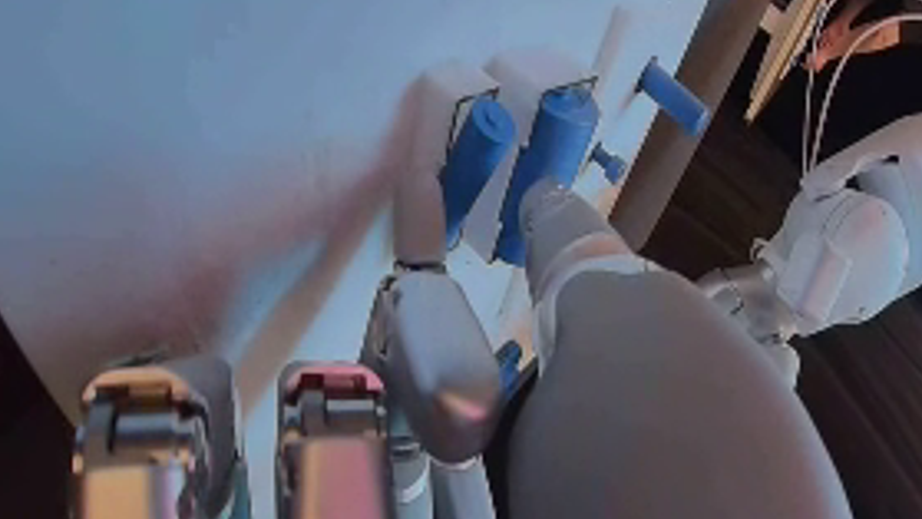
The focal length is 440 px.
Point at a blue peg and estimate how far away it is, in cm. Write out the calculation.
Position in the image: (563, 150)
Edge pixels: (516, 160), (572, 181)
Size in the image = √((572 − 516)² + (181 − 160)²) = 60 px
True size ≈ 2.1 cm
Distance = focal length × true size ÷ size in the image = 440 × 2.1 ÷ 60 = 15.4 cm
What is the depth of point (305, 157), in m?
0.103
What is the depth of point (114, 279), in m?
0.075
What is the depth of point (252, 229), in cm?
10.2
